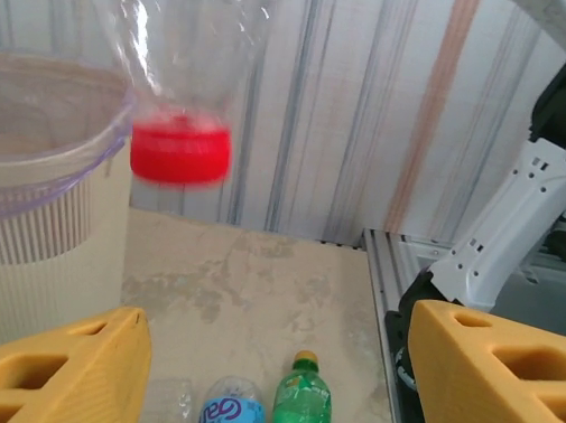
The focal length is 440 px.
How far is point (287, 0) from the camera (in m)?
0.671
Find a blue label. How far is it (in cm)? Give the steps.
Position in the image: (225, 414)
Opposite edges: (200, 415), (265, 415)
Size in pixels = 265 - 200 = 65 px
True size ≈ 6.5 cm
Distance from the camera = focal length * true size / size in pixels = 440 * 6.5 / 65 = 44.0 cm
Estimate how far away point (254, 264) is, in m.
0.704
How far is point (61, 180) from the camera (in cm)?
34.4
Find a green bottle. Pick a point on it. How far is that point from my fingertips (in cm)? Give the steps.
Where the fingertips would meet: pixel (276, 321), depth ≈ 9.4 cm
Green bottle: pixel (303, 400), depth ≈ 45.3 cm
Ahead = object depth - fingertip depth = 45.3 - 9.4 = 35.9 cm
Right of the fingertips ≈ 3.1 cm
Down from the fingertips ≈ 21.4 cm
Straight-line distance = sqrt(ahead^2 + right^2 + down^2) = sqrt(35.9^2 + 3.1^2 + 21.4^2) = 41.9 cm
